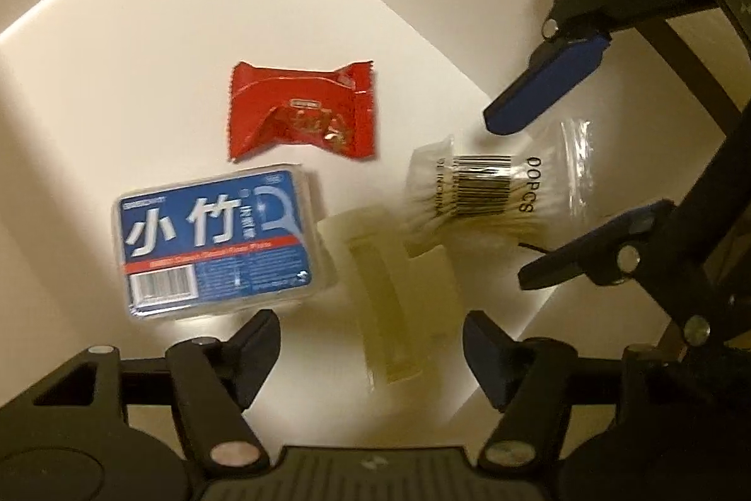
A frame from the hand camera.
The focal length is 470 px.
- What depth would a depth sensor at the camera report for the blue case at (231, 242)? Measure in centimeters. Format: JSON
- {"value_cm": 18}
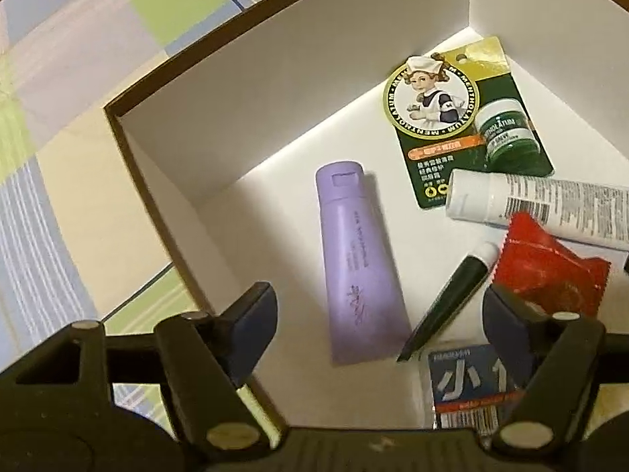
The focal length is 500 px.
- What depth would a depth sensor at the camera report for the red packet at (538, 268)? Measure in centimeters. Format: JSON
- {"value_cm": 25}
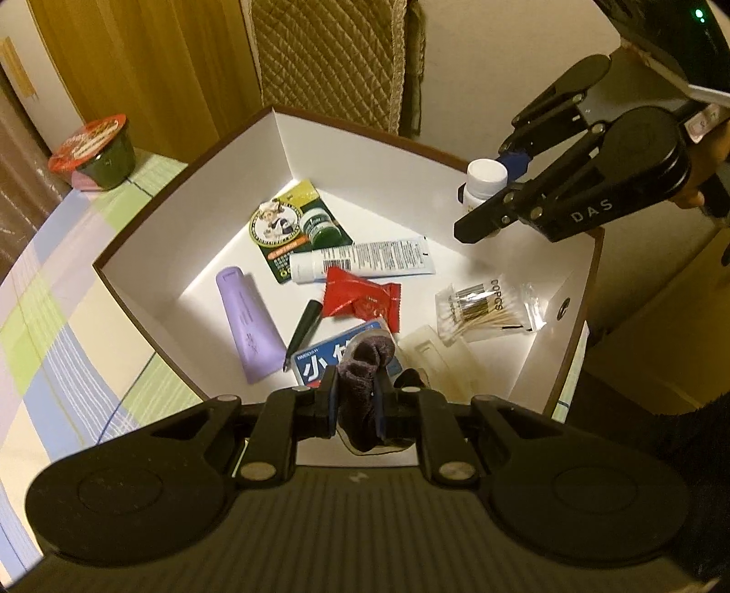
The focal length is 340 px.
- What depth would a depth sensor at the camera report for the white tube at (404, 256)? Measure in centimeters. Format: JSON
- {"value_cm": 33}
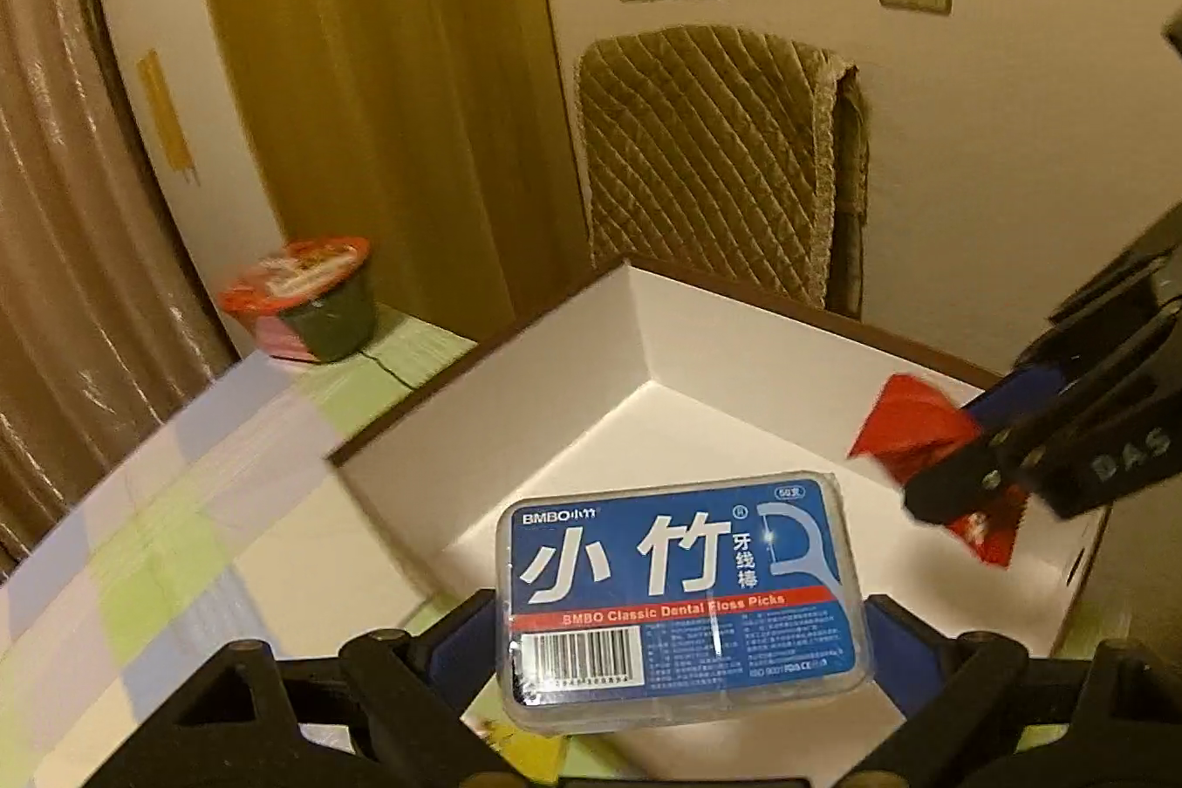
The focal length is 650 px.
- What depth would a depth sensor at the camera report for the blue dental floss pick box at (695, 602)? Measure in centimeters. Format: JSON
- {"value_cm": 14}
